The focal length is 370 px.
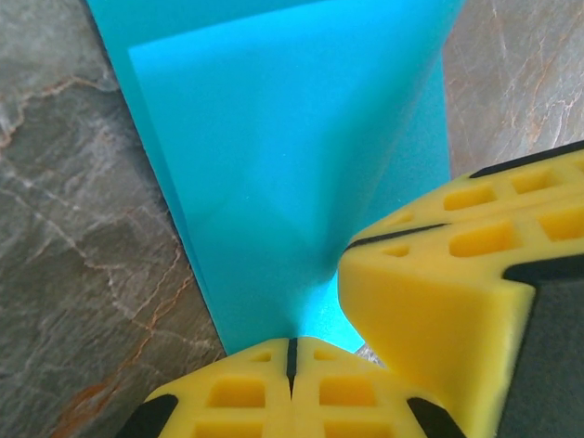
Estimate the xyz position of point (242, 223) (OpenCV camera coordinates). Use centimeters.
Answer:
(-1.0, 0.1, 7.7)

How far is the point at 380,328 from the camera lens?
0.072 meters

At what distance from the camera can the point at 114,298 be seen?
6.5 centimetres

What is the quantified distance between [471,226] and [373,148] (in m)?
0.041

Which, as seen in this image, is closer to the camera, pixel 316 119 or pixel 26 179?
pixel 26 179

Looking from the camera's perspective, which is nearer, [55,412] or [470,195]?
[55,412]

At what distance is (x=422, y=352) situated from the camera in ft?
0.206

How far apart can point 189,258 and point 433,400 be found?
0.051 metres

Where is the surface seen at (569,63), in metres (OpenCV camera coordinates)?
(0.133, -0.075, 0.176)

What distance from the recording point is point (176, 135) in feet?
0.215

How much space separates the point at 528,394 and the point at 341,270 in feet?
0.124

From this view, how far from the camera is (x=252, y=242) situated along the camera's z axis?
7.9cm

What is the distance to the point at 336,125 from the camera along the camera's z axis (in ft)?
0.294

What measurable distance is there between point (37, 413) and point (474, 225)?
8.3 centimetres

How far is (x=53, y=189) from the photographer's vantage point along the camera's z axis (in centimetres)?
5.6

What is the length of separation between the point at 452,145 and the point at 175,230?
99 mm

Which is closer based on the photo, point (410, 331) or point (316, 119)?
point (410, 331)

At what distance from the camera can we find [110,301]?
0.211 ft

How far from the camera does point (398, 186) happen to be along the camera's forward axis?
4.36 inches

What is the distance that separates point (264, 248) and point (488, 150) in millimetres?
107

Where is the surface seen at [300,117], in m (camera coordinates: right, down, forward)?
(0.002, -0.023, 0.082)
